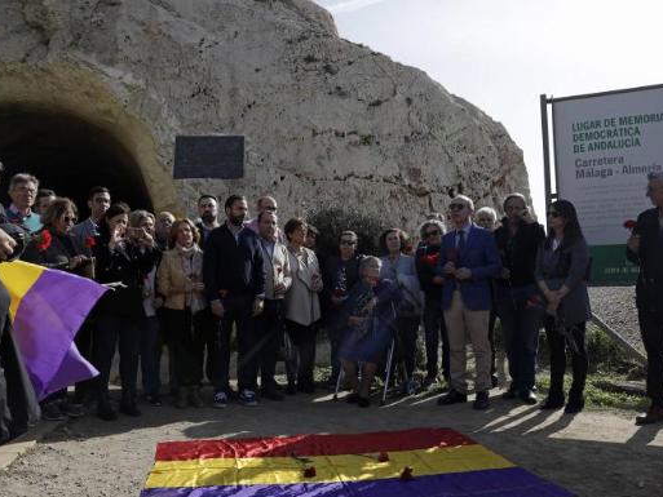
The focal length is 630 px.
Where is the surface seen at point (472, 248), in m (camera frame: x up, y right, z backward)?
(0.00, 1.32, -5.94)

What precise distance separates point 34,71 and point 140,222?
4387mm

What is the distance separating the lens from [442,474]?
3764 mm

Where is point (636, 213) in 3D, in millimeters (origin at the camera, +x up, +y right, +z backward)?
(372, 3243, -6816)

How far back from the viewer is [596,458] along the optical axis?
414 centimetres

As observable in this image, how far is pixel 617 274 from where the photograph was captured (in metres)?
6.90

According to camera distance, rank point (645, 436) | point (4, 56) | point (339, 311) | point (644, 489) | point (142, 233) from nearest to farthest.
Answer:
point (644, 489) < point (645, 436) < point (142, 233) < point (339, 311) < point (4, 56)

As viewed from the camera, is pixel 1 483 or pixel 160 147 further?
pixel 160 147

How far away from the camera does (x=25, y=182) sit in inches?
206

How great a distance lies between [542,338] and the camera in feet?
29.2

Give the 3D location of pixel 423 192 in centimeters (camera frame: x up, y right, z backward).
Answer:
(85, 141, -971)

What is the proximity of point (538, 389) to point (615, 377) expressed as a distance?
4.27ft

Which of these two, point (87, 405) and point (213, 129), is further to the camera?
point (213, 129)

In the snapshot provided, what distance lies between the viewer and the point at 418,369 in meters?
7.67

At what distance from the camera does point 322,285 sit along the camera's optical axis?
6.83m

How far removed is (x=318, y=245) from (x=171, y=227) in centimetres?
277

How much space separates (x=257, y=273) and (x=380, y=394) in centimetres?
184

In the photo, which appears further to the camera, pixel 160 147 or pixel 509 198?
pixel 160 147

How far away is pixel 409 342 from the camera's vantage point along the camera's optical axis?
6.72 m

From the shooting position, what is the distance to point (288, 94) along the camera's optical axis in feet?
31.2

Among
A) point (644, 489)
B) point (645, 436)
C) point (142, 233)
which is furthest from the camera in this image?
point (142, 233)

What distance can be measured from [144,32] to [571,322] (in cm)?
718

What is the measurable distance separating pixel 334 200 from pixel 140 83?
10.7 ft
